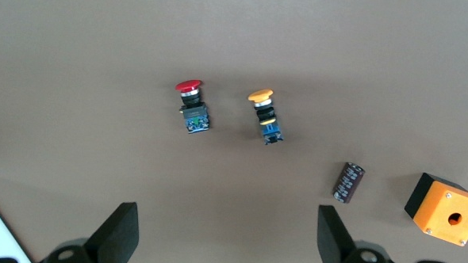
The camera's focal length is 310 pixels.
pointing at the red-capped button: required horizontal and vertical move
Answer in a sentence. -> Shift it 8.0 cm left and 4.8 cm up.
i need the depth for the red-capped button
Answer in a sentence. -> I'd say 45.9 cm.
